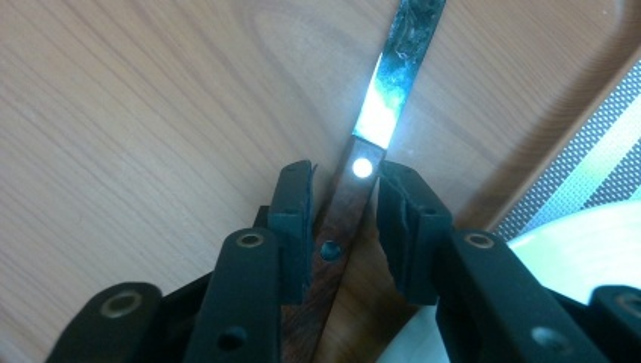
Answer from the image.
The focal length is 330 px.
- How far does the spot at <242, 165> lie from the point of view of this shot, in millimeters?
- About 111 mm
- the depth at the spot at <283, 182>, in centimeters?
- About 8.4 cm
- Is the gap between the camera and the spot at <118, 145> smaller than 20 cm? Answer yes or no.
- Yes
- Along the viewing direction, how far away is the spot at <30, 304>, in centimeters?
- About 10.3 cm
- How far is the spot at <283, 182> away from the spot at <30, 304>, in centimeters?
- About 9.2 cm
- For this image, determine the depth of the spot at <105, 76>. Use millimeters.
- About 111 mm
